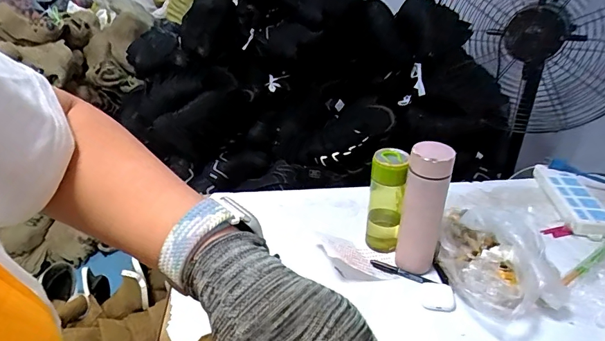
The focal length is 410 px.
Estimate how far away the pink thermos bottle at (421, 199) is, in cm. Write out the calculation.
Edge pixels: (435, 141), (408, 272)
Real size ~ 22.1 cm
Size in the image = sqrt((435 - 408)**2 + (272 - 141)**2) = 134 px
Distance from the camera = focal length * real size / size in the image = 410 * 22.1 / 134 = 67.6 cm
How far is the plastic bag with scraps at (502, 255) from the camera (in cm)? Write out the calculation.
Edge pixels: (439, 265), (554, 265)
Real size ~ 18.8 cm
Size in the image = 554 - 439 = 115 px
Distance from the camera = focal length * real size / size in the image = 410 * 18.8 / 115 = 67.0 cm
